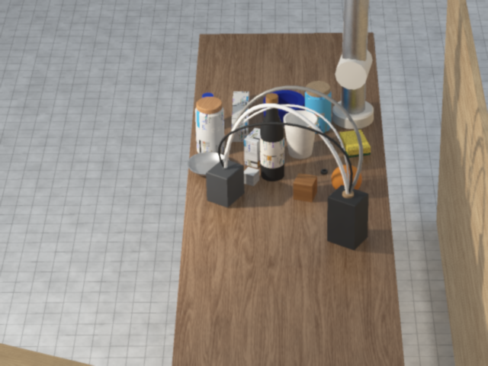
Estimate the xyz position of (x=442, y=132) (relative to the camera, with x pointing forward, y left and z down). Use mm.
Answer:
(5156, -590, -150)

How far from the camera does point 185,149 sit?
5774 mm

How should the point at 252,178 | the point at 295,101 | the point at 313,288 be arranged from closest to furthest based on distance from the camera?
the point at 313,288 → the point at 252,178 → the point at 295,101

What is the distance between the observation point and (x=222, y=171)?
167.65 inches

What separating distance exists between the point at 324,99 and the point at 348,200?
509mm

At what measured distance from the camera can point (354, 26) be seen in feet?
14.537

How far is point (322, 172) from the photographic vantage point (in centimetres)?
439.4

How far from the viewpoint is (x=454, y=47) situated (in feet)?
15.625

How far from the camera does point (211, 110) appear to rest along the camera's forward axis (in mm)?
4395

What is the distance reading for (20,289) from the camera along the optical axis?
5.140 meters

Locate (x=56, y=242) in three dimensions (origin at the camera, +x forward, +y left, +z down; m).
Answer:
(5.338, 0.578, 0.184)

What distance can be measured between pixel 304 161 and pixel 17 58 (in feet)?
7.050

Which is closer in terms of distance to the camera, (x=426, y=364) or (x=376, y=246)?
(x=376, y=246)

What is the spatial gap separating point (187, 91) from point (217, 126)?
1.689 metres

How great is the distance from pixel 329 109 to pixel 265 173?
29.0 cm

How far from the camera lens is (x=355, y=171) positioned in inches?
168.89

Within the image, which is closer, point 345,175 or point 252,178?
point 345,175
